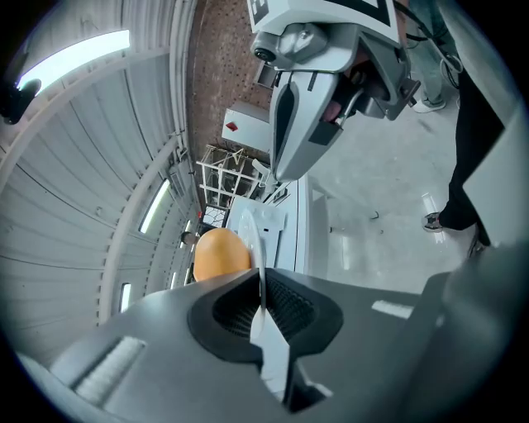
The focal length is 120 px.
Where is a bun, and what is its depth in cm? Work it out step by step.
Pixel: (221, 255)
Endpoints: (194, 258), (245, 245)
Size in the image = sqrt((245 - 194)^2 + (258 - 245)^2) = 53 px
Real size: about 5.8 cm
Depth = focal length * real size / size in the image = 120 * 5.8 / 53 = 13.1 cm
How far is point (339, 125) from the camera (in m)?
0.068
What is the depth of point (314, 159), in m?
0.094
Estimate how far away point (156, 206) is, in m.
2.044
